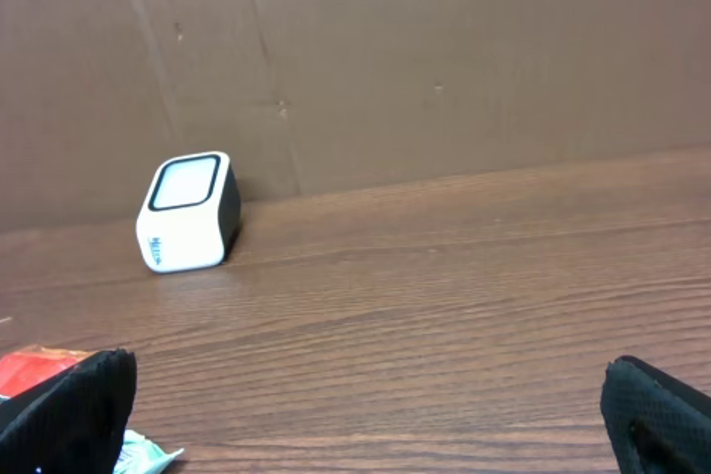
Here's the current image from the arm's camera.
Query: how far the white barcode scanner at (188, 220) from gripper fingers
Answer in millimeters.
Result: 450 millimeters.
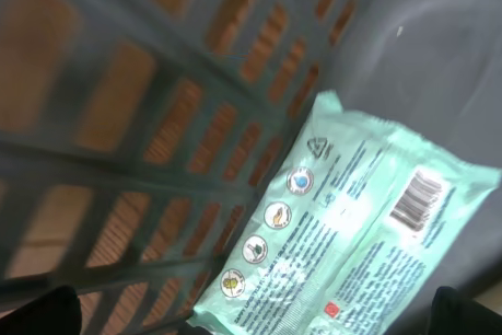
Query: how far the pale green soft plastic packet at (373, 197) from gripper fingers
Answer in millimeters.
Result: 82 millimeters.
